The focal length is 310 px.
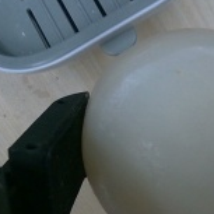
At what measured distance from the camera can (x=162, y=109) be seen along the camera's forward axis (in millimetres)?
75

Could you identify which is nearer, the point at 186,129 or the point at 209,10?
the point at 186,129

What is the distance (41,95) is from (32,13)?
2.36 inches

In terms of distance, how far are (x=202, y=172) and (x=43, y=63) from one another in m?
0.096

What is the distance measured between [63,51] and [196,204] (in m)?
0.095

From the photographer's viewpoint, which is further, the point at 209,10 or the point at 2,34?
the point at 209,10

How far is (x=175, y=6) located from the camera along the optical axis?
0.195 meters

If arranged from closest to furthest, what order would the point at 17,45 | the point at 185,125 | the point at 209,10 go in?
the point at 185,125 < the point at 17,45 < the point at 209,10

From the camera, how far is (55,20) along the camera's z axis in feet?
0.543

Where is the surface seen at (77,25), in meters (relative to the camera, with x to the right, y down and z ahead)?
(-0.015, -0.042, 0.162)

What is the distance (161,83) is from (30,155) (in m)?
0.034

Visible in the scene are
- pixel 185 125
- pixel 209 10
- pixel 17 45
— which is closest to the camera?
pixel 185 125

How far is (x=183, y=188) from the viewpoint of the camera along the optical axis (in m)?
0.078

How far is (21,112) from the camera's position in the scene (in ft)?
0.710

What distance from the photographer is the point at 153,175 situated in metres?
0.080

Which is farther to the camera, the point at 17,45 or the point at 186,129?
the point at 17,45

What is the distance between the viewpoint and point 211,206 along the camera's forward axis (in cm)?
7.8

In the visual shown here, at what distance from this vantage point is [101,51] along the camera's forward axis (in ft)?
0.668

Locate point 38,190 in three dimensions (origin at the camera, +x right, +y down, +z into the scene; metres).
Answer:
(-0.015, 0.018, 0.072)

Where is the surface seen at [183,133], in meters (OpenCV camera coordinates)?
(0.020, 0.007, 0.075)

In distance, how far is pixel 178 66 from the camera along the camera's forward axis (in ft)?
0.242
